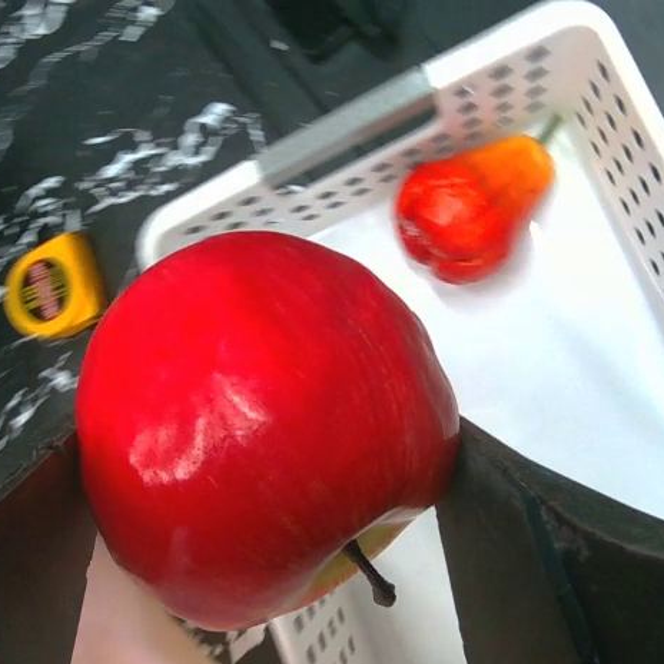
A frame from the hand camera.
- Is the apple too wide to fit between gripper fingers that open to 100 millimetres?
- no
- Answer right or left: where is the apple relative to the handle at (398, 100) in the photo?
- left
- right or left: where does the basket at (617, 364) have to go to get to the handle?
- left
